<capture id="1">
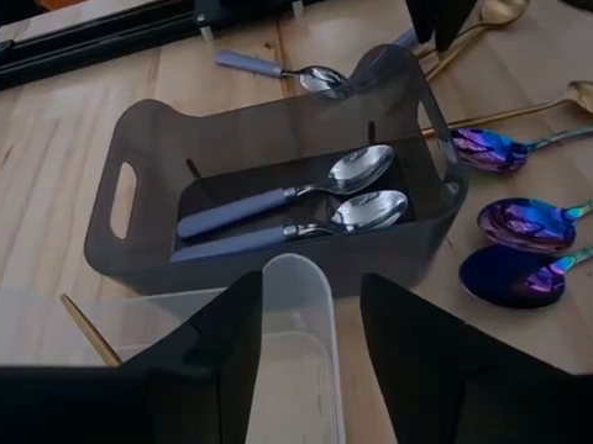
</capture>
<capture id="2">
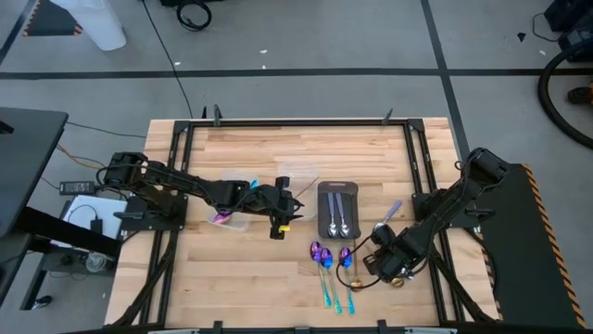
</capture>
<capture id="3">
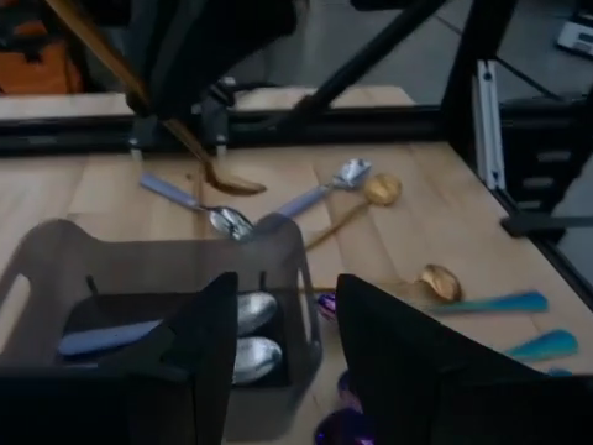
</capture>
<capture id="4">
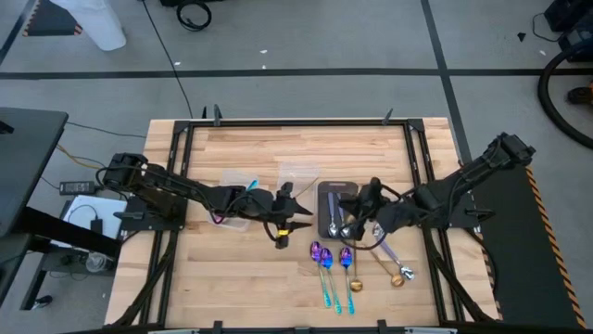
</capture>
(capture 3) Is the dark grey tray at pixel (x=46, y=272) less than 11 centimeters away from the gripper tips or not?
No.
